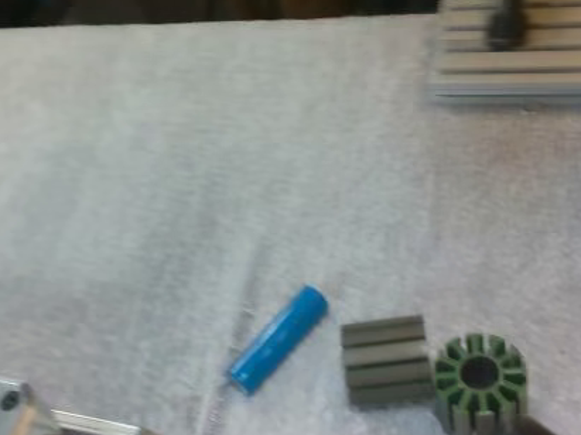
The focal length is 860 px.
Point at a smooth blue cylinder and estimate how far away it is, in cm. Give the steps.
Pixel: (306, 310)
Edge pixels: (236, 385), (320, 292)
Apparent size = sqrt((320 - 236)^2 + (385 - 292)^2) = 125 px
Real size ≈ 6.7 cm
Distance = focal length * real size / apparent size = 860 * 6.7 / 125 = 46.1 cm
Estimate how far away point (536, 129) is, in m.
0.506
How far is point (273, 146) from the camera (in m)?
0.550
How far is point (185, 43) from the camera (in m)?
0.636
